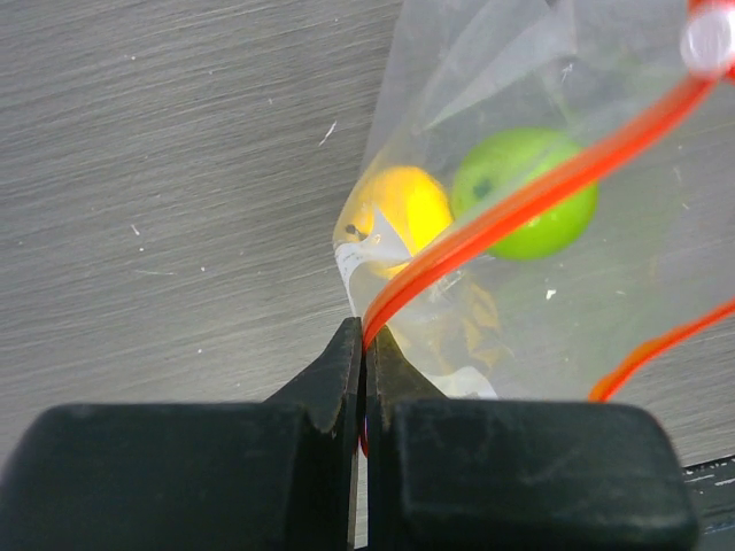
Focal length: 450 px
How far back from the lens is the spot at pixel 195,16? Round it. 37 centimeters.
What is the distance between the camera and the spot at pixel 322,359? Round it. 11 centimeters.
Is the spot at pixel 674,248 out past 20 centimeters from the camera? Yes.
